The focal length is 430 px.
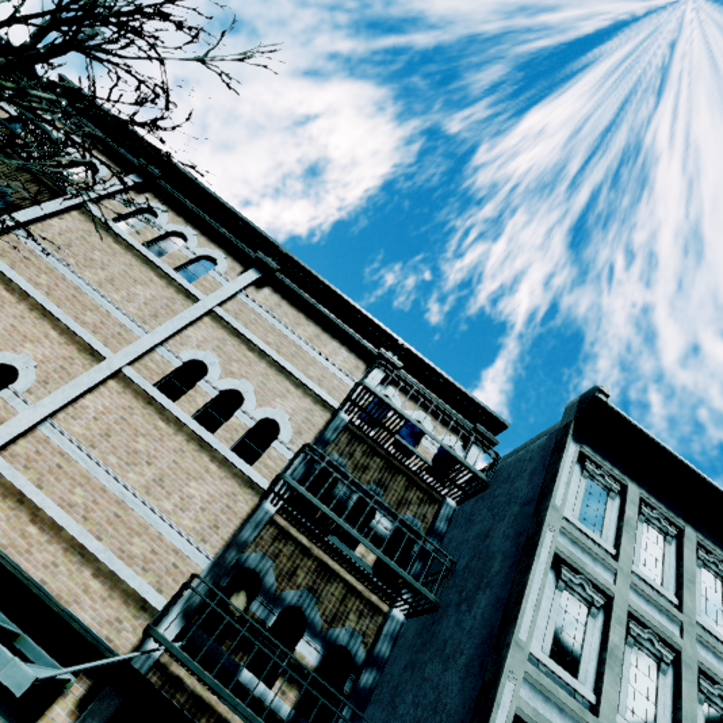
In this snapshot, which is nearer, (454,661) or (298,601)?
(298,601)

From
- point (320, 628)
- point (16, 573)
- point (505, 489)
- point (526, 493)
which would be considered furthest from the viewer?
point (505, 489)

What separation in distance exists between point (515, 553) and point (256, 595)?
5.39m

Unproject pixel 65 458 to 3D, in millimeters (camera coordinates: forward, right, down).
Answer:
(6906, -4925, 1622)

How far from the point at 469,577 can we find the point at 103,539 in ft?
25.4

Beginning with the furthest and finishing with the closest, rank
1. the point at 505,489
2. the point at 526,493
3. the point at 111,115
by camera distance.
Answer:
the point at 505,489
the point at 526,493
the point at 111,115

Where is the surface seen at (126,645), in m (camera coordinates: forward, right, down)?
(5.82, -3.36, 4.06)

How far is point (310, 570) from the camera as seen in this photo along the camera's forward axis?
7.43 m

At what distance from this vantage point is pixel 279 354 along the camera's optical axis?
32.7ft

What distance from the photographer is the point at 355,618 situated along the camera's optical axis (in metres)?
7.27

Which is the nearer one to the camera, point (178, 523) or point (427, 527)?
point (178, 523)

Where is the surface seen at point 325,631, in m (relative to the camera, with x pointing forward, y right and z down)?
(6.94, -0.61, 4.51)

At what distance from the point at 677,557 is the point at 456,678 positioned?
19.9ft

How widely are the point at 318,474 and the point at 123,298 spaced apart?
5.60 meters

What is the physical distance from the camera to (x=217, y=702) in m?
5.85

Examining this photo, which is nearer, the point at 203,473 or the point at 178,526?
the point at 178,526

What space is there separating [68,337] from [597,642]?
451 inches

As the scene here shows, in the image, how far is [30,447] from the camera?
6790 millimetres

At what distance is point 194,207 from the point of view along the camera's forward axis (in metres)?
11.4

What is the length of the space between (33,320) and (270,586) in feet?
21.9

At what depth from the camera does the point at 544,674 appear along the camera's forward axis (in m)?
7.11

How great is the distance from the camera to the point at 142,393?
809 centimetres

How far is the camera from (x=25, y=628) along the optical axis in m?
5.59
